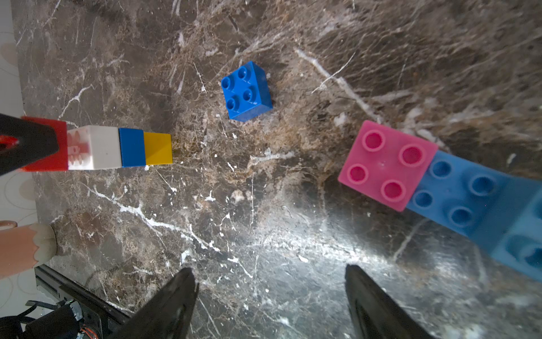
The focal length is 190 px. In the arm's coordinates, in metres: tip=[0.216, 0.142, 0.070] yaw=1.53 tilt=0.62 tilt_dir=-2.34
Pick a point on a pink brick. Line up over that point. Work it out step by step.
Pink brick: at (390, 157)
Going straight down, the gripper lands at: (308, 232)
Offset right in the image ~ 0.050 m
Offset up in the image ~ 0.056 m
Image right, in the arm's axes = (cos(yaw), sin(yaw)) = (cos(1.53), sin(1.53)) = (0.041, 0.999)
Image up, in the arm's axes = (-sin(yaw), cos(yaw)) = (-0.999, 0.041)
Move = offset right * image right + offset up * image up = 0.050 * (0.041, 0.999) + 0.056 * (-0.999, 0.041) = (-0.054, 0.052) m
Target = tip + move = (0.216, 0.142) + (-0.054, 0.052) = (0.162, 0.194) m
Distance to move = sqrt((-0.054)**2 + 0.052**2) = 0.075 m
Lined up to begin with (within 0.02 m)? 0.075 >= 0.02, so no
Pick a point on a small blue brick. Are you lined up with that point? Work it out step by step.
Small blue brick: at (130, 137)
Going straight down, the gripper lands at: (308, 232)
Offset right in the image ~ -0.149 m
Offset up in the image ~ 0.071 m
Image right, in the arm's axes = (cos(yaw), sin(yaw)) = (cos(1.53), sin(1.53)) = (0.041, 0.999)
Image up, in the arm's axes = (-sin(yaw), cos(yaw)) = (-0.999, 0.041)
Move = offset right * image right + offset up * image up = -0.149 * (0.041, 0.999) + 0.071 * (-0.999, 0.041) = (-0.077, -0.146) m
Target = tip + move = (0.216, 0.142) + (-0.077, -0.146) = (0.139, -0.004) m
Distance to move = sqrt((-0.077)**2 + (-0.146)**2) = 0.165 m
Lined up (within 0.02 m)? 0.165 >= 0.02, so no
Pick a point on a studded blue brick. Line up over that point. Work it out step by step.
Studded blue brick: at (245, 88)
Going straight down, the gripper lands at: (308, 232)
Offset right in the image ~ -0.041 m
Offset up in the image ~ 0.102 m
Image right, in the arm's axes = (cos(yaw), sin(yaw)) = (cos(1.53), sin(1.53)) = (0.041, 0.999)
Image up, in the arm's axes = (-sin(yaw), cos(yaw)) = (-0.999, 0.041)
Move = offset right * image right + offset up * image up = -0.041 * (0.041, 0.999) + 0.102 * (-0.999, 0.041) = (-0.104, -0.037) m
Target = tip + move = (0.216, 0.142) + (-0.104, -0.037) = (0.112, 0.105) m
Distance to move = sqrt((-0.104)**2 + (-0.037)**2) = 0.110 m
Lined up to begin with (within 0.02 m)? 0.110 >= 0.02, so no
